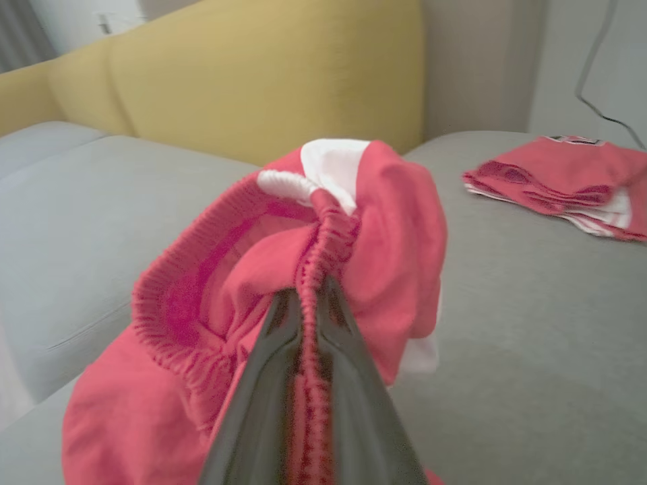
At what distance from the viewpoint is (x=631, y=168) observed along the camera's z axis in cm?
39.5

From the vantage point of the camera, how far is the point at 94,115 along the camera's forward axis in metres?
1.561

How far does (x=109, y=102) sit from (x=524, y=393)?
5.459ft

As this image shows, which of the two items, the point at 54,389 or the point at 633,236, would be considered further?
the point at 54,389

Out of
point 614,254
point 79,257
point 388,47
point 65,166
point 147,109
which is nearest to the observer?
point 614,254

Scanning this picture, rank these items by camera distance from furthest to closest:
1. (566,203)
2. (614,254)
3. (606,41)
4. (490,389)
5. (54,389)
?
(606,41) > (54,389) > (566,203) > (614,254) > (490,389)

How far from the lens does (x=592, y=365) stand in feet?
0.776

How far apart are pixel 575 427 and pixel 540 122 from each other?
928 mm

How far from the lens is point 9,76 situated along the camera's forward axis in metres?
1.867

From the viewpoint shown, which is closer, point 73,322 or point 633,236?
point 633,236

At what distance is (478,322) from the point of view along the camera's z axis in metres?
0.275

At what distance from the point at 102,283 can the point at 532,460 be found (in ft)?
1.730

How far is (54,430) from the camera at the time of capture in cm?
26.8

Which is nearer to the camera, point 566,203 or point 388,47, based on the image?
point 566,203

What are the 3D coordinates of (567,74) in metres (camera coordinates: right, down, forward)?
(0.593, -0.409, 0.821)

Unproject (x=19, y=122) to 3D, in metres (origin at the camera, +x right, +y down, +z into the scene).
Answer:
(-1.912, -0.758, 1.935)

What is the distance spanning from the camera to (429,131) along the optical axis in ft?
2.754

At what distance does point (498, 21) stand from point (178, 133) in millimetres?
905

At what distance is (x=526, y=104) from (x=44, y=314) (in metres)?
1.077

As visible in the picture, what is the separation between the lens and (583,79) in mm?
807

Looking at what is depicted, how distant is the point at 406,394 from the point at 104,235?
21.64 inches

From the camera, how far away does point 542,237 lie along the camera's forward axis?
0.353 m

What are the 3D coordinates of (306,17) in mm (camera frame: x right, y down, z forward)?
(-29, -377, 560)
